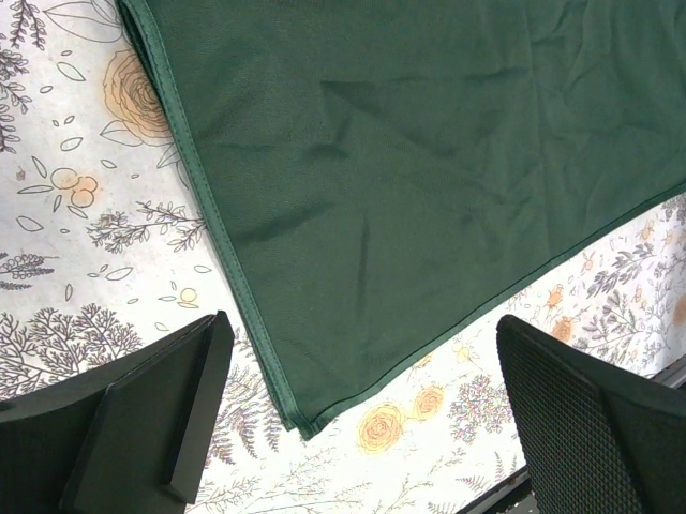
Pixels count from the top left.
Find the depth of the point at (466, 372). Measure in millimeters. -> The depth is 336 mm.
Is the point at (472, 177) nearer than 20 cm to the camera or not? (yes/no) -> no
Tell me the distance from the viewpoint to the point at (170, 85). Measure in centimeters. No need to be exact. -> About 20 cm.
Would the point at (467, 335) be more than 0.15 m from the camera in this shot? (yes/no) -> yes
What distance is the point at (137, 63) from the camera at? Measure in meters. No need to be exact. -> About 0.20 m.
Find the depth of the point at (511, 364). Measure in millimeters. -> The point at (511, 364) sits about 130 mm away.
